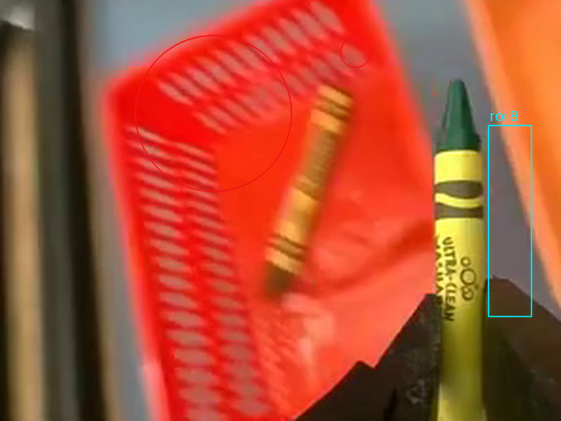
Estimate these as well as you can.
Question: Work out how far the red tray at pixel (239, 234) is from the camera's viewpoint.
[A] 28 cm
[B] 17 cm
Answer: [A]

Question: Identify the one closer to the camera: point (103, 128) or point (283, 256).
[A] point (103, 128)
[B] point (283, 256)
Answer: [B]

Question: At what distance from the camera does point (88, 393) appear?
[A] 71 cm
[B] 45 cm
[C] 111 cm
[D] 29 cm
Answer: [D]

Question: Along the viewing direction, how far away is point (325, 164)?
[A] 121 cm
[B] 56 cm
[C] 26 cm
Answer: [C]

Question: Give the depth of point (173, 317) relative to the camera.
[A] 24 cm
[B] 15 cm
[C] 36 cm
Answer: [A]

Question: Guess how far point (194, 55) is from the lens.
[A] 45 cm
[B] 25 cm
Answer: [B]

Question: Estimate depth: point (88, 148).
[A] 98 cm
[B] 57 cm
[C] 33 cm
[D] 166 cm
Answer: [C]

